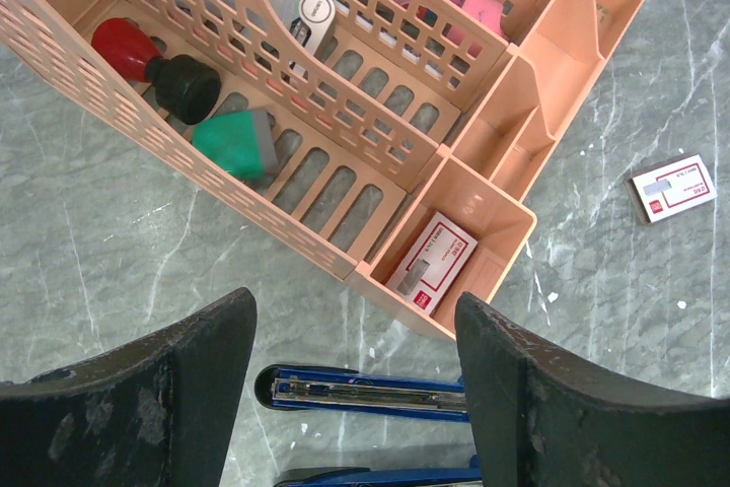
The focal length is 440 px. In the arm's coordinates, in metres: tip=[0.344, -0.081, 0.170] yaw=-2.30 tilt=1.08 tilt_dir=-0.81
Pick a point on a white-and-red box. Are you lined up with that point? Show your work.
White-and-red box: pixel (443, 248)
Where the gripper would land if lowered straight down: (328, 313)
Gap right in the image ≈ 0.078 m
Gap up in the image ≈ 0.046 m
Image right, in the arm's axes = (cos(yaw), sin(yaw)) = (cos(-2.30), sin(-2.30)) = (-0.666, -0.746)
Image up, in the arm's axes = (-sin(yaw), cos(yaw)) = (0.746, -0.666)
Move = gap right × image right + gap up × image up = 0.078 × (-0.666, -0.746) + 0.046 × (0.746, -0.666) = (-0.018, -0.089) m
Target = tip + move = (0.344, -0.081) + (-0.018, -0.089) = (0.326, -0.170) m
Distance to move = √((-0.018)² + (-0.089)²) = 0.091 m
Lined up (within 0.02 m)? 0.091 ≥ 0.02, so no
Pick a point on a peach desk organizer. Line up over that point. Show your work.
Peach desk organizer: pixel (560, 40)
Where the gripper would land if lowered straight down: (328, 313)
Gap right in the image ≈ 0.167 m
Gap up in the image ≈ 0.205 m
Image right, in the arm's axes = (cos(yaw), sin(yaw)) = (cos(-2.30), sin(-2.30)) = (-0.666, -0.746)
Image up, in the arm's axes = (-sin(yaw), cos(yaw)) = (0.746, -0.666)
Move = gap right × image right + gap up × image up = 0.167 × (-0.666, -0.746) + 0.205 × (0.746, -0.666) = (0.042, -0.261) m
Target = tip + move = (0.344, -0.081) + (0.042, -0.261) = (0.386, -0.342) m
Distance to move = √(0.042² + (-0.261)²) = 0.264 m
Lined up to begin with (within 0.02 m)? 0.264 ≥ 0.02, so no
